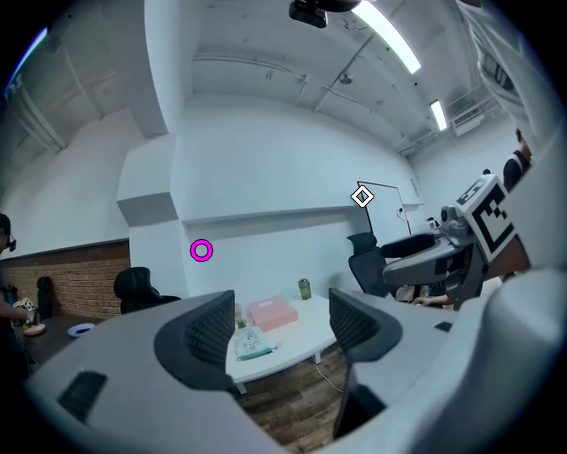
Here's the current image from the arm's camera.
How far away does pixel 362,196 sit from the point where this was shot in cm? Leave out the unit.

132.6

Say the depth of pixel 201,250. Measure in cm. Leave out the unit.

95.6

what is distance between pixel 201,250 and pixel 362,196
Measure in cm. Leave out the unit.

165.2

